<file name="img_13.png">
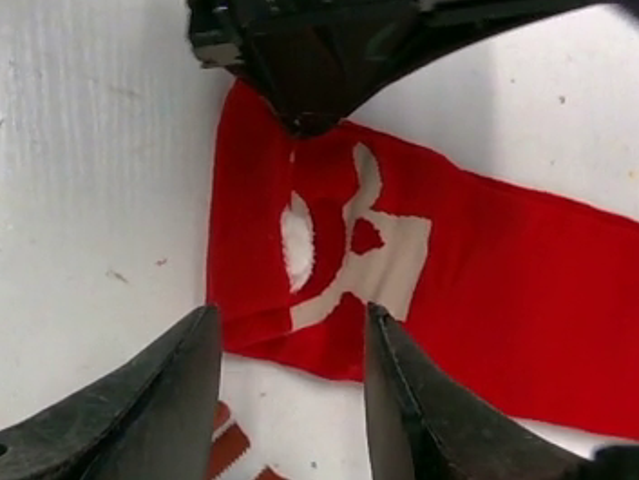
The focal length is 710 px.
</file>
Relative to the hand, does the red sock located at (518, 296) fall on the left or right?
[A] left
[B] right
B
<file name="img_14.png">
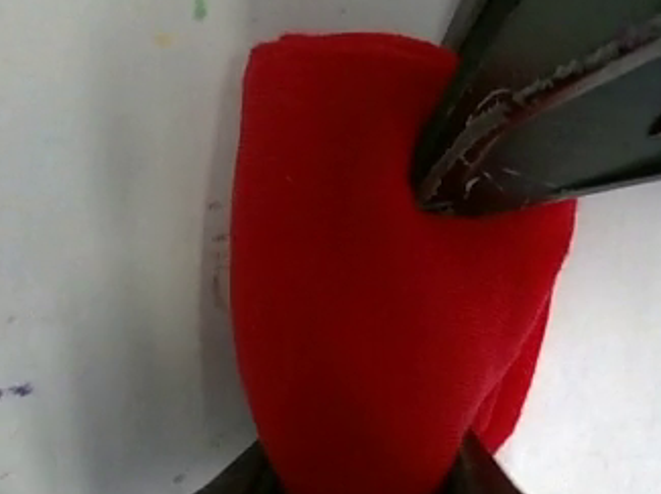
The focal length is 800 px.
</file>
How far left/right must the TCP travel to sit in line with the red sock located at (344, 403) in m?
Left by 0.002 metres.
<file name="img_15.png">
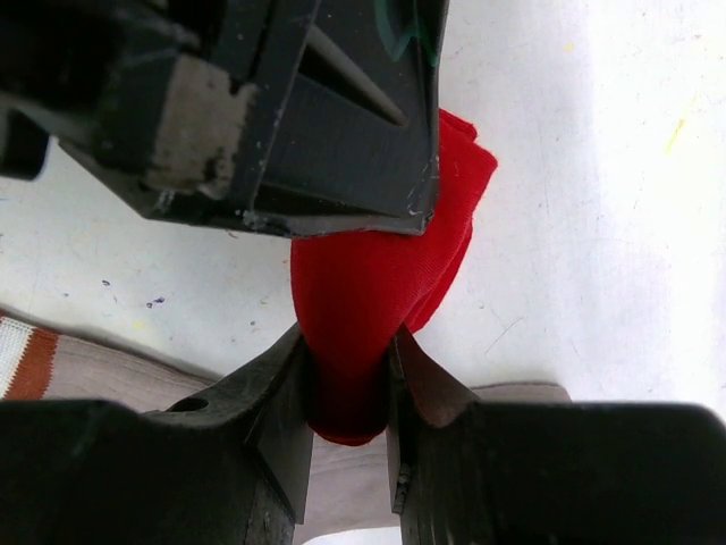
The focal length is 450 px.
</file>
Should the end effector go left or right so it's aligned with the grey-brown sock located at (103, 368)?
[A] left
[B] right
A
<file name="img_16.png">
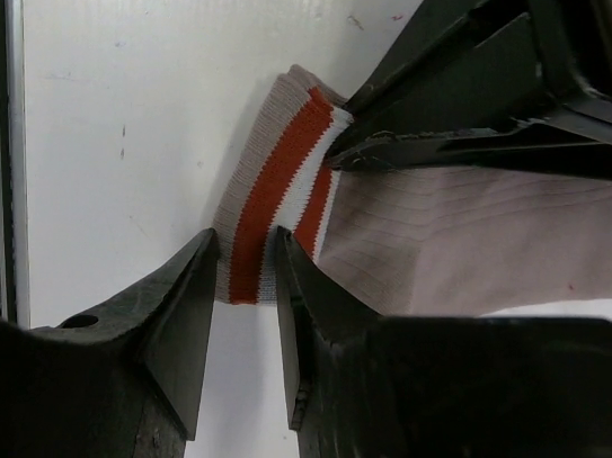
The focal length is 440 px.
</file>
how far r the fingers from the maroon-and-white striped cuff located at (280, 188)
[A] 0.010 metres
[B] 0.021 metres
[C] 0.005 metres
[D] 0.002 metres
B
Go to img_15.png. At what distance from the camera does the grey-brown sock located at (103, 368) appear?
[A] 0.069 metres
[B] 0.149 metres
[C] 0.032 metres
B
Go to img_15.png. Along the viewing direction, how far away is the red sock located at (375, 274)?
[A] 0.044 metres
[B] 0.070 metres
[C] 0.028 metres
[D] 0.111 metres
D
